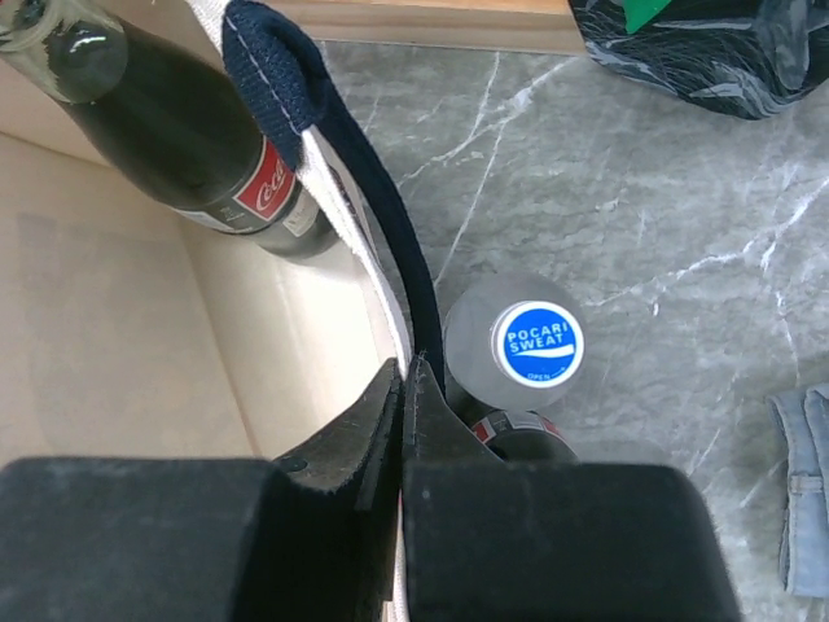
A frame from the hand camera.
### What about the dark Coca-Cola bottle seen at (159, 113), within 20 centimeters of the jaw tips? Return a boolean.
true

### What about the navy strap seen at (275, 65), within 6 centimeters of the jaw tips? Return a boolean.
false

